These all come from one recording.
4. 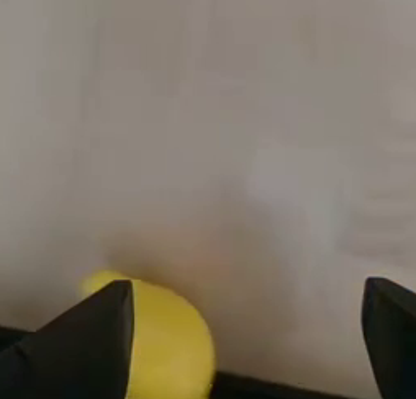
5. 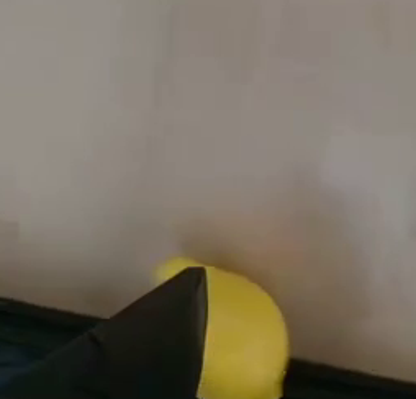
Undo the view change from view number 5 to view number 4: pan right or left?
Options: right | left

left

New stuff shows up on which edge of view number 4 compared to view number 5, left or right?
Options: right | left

right

